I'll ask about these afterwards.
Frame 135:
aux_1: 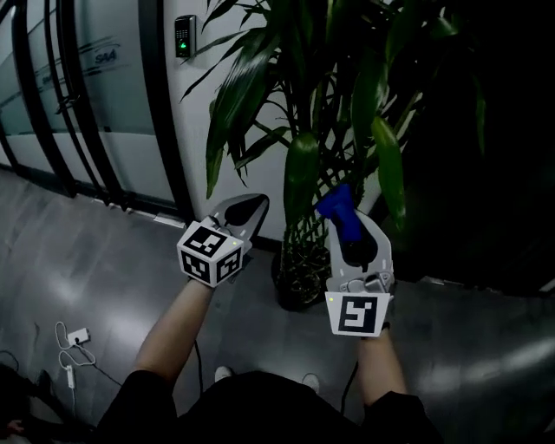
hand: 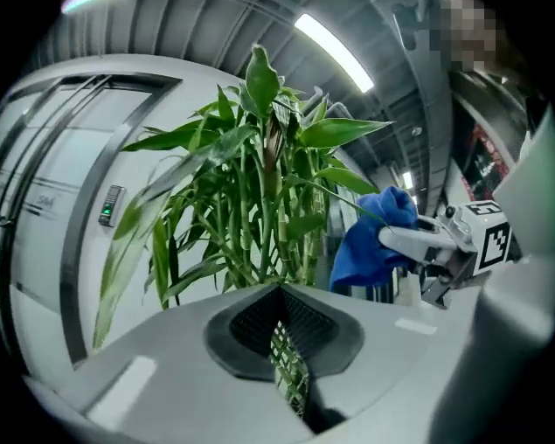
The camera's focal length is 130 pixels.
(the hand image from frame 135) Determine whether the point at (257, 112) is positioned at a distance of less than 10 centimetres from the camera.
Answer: no
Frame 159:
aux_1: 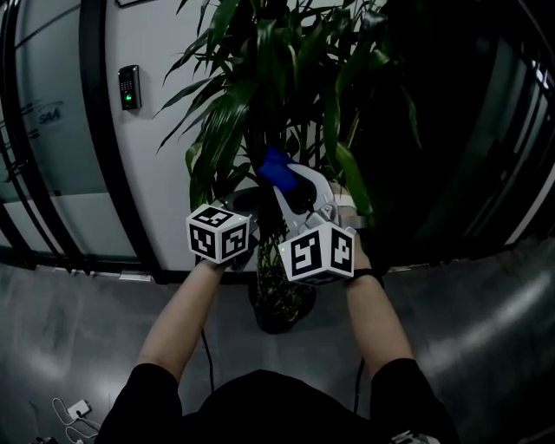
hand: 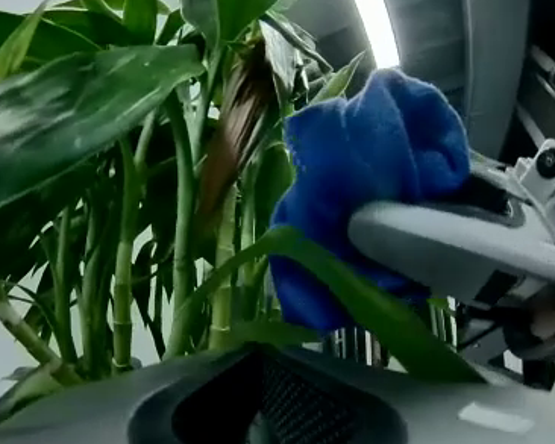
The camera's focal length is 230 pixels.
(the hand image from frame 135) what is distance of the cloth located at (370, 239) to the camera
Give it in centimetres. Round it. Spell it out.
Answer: sixteen centimetres
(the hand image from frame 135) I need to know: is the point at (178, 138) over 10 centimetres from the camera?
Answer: yes
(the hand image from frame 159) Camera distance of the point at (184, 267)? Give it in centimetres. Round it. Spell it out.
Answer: fifteen centimetres
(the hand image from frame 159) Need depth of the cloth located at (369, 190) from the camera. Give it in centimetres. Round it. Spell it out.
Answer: nine centimetres
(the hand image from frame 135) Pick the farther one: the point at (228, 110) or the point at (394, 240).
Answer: the point at (228, 110)
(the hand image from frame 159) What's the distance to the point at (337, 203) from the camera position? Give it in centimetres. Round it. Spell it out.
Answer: nine centimetres
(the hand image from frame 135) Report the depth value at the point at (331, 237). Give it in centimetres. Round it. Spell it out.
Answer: one hundred thirty-two centimetres
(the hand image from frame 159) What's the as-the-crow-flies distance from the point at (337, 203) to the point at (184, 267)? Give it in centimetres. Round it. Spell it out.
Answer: eleven centimetres
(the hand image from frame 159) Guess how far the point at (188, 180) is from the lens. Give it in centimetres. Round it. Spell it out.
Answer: sixteen centimetres
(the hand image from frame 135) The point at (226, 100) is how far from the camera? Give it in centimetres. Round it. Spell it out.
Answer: twenty-four centimetres
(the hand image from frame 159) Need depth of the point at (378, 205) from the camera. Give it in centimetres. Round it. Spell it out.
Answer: nine centimetres
